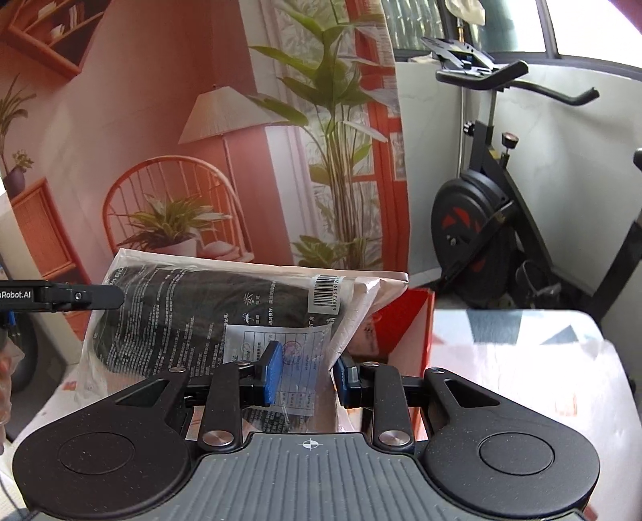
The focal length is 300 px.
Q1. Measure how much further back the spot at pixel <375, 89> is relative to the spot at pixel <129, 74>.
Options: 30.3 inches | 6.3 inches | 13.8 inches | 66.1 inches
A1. 6.3 inches

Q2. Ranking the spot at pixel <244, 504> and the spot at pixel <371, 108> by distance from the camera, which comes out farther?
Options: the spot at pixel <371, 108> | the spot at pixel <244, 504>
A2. the spot at pixel <371, 108>

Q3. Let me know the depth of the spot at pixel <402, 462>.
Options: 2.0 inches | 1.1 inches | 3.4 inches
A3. 2.0 inches

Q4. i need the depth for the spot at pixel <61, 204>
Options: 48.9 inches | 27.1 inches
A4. 27.1 inches

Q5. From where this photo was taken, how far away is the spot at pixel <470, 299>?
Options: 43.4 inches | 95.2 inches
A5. 43.4 inches

